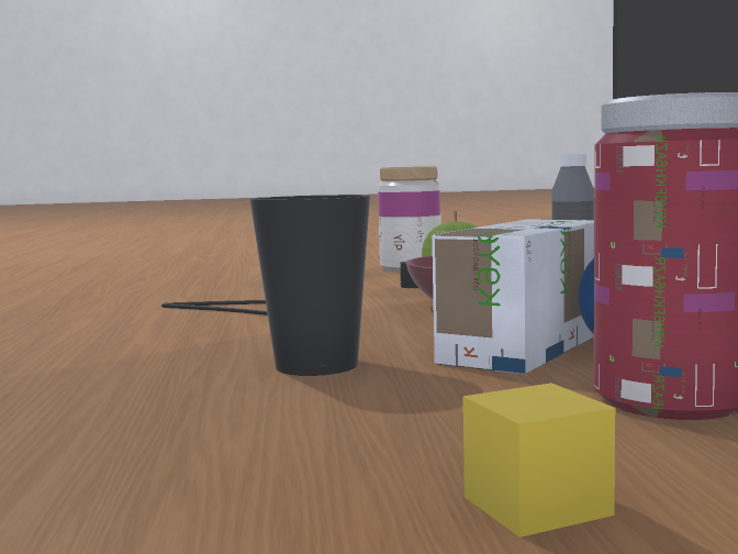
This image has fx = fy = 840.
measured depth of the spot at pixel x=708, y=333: 14.3 in
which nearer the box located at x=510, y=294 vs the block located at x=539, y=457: the block
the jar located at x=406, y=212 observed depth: 36.3 in
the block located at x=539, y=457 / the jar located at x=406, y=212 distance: 26.5 in
